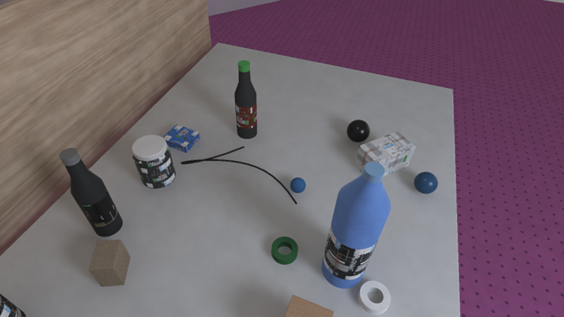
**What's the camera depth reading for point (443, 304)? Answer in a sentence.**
The camera is 27.1 inches from point (443, 304).

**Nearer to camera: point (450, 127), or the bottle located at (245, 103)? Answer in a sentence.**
The bottle located at (245, 103) is closer.

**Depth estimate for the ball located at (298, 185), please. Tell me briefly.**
Looks like 33.4 inches.

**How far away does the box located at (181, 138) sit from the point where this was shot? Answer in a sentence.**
Its depth is about 38.2 inches.

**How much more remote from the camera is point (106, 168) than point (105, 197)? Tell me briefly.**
Close to 8.0 inches.

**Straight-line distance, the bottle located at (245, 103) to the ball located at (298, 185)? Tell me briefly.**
10.4 inches

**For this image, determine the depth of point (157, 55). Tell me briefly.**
About 44.3 inches.

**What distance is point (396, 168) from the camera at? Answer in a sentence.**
The camera is 36.8 inches from point (396, 168).

